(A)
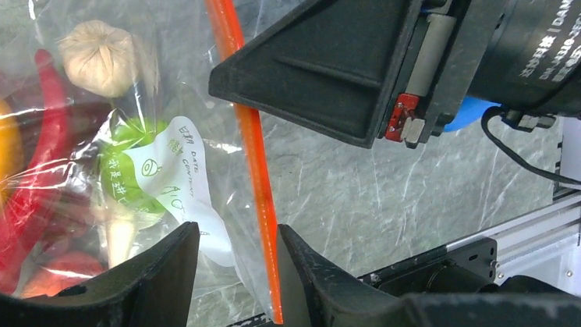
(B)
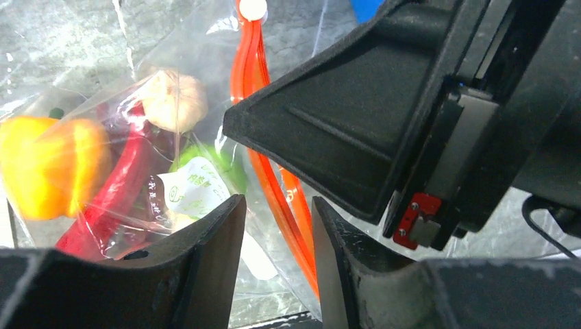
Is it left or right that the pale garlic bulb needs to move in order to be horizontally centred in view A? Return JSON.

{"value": "right"}

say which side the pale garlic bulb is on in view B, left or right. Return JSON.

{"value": "left"}

